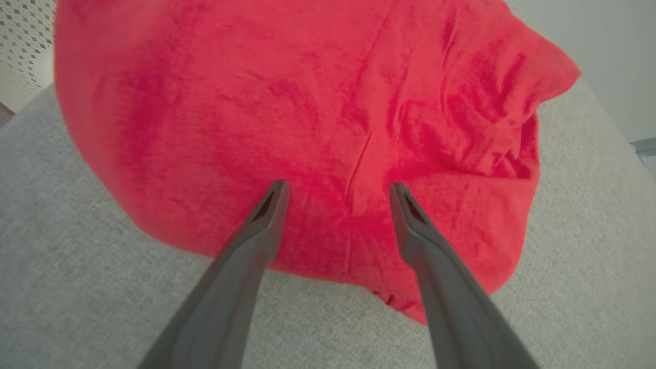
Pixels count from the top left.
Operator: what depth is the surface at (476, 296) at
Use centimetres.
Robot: 6.1 cm.
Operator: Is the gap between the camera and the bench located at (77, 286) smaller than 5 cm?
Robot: Nope.
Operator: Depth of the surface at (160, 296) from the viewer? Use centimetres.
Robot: 9.4 cm.
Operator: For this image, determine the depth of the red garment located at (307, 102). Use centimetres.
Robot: 12.4 cm.
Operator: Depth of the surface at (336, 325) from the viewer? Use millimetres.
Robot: 110 mm.
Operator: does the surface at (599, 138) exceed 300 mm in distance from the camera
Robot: Nope.
